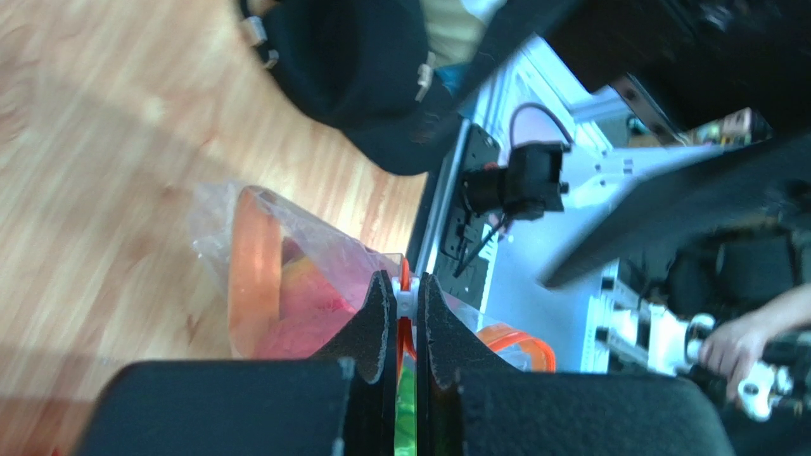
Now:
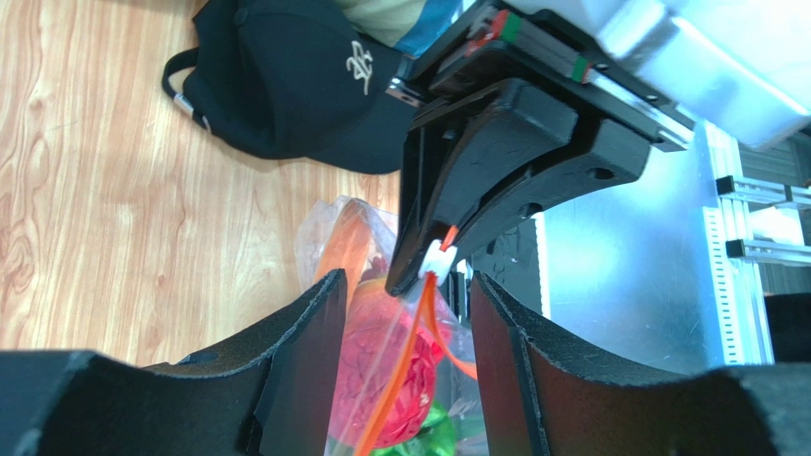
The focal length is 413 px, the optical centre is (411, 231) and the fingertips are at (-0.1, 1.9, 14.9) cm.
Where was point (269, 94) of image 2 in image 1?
[357, 62]
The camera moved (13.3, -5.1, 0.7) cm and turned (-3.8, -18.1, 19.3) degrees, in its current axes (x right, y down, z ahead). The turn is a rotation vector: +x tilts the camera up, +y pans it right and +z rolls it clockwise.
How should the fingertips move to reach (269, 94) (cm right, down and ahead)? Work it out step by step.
Match in image 1: (357, 62)
Lens distortion: small
Corrected for the turn = (357, 62) rotated by (3.8, 18.1, -19.3) degrees = (428, 38)
Disparity in x = 428 − 269 = 159 px
Pixels from centre = 428 − 411 = 17 px
Depth = (focal length × move right − pixels from centre × move ahead) ÷ disparity = (413 × 13.3 − 17 × 0.7) ÷ 159 = (5492.9 − 11.9) ÷ 159 = 5481 ÷ 159 = 34.5 cm
Right of the camera ≈ -11.9 cm
Down from the camera ≈ -11.6 cm
Offset = (right, down, depth) − fingertips = (-11.9, -11.6, 34.5) − (-0.1, 1.9, 14.9) = (-11.8, -13.5, 19.6) cm
Between the fingers? no
